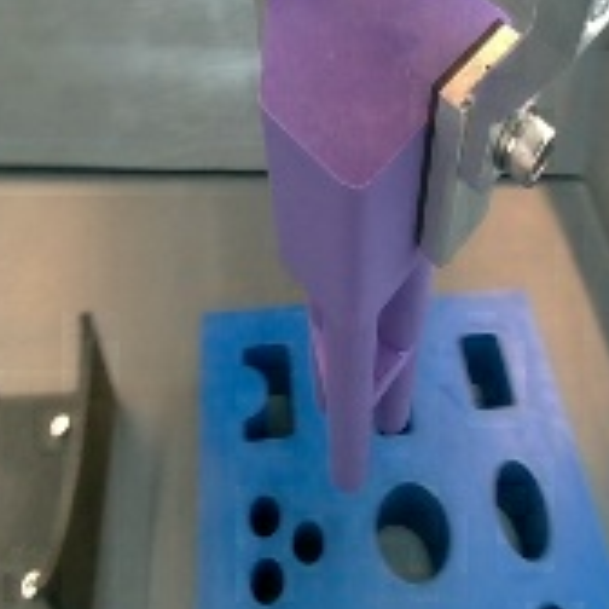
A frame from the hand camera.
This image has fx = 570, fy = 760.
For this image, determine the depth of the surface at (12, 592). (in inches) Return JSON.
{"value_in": 13.5}

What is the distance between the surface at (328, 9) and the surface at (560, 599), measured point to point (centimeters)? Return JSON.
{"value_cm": 28.4}

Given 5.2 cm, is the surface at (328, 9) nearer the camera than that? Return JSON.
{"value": false}

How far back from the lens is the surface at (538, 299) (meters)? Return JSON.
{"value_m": 0.462}

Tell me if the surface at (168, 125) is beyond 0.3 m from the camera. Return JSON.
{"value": true}

